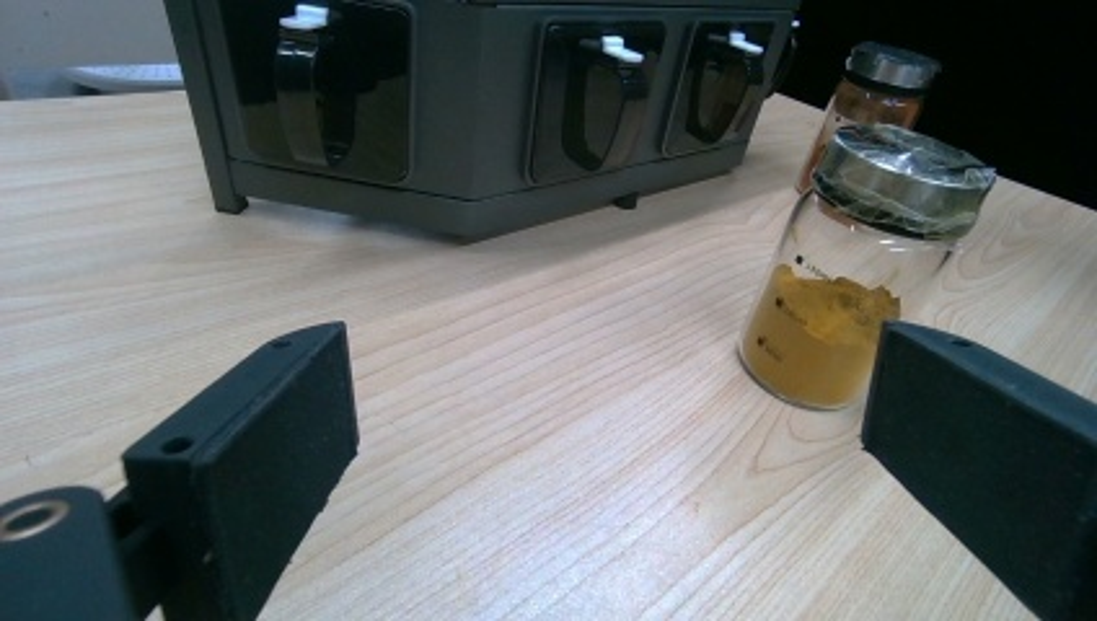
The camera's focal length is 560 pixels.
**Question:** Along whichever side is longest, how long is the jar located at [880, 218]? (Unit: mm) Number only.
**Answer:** 114

